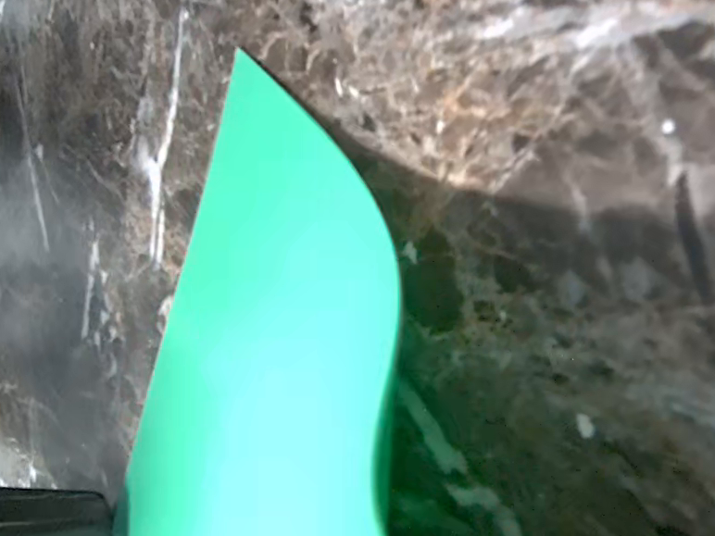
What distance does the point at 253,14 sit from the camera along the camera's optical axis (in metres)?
0.164

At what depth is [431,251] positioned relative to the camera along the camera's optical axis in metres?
0.115

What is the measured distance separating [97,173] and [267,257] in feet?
0.400

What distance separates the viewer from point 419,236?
118 mm

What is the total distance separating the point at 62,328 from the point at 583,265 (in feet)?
0.798

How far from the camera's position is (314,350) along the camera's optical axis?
0.449 ft

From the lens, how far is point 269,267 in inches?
5.98

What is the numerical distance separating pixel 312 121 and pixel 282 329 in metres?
0.044

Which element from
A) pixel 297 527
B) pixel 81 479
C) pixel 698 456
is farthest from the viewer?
pixel 81 479

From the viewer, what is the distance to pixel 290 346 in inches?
5.65

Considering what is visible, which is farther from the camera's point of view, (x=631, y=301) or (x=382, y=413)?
(x=382, y=413)

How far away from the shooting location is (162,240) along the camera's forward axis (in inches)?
8.04

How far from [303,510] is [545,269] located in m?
0.076

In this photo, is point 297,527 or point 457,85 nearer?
point 457,85

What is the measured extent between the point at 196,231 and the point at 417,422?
92 mm

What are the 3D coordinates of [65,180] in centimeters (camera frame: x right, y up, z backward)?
(-11.4, 3.1, -27.4)

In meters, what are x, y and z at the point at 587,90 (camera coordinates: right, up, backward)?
(0.035, 0.025, -0.091)

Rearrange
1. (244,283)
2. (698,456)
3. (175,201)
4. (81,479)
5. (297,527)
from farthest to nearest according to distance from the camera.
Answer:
(81,479), (175,201), (244,283), (297,527), (698,456)

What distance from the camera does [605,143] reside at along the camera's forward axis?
88mm

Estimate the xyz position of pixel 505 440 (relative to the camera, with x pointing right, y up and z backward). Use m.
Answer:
(0.025, -0.027, -0.101)

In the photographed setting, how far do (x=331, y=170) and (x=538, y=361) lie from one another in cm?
6.2

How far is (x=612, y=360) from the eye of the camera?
0.283ft

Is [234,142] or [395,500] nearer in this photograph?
[395,500]
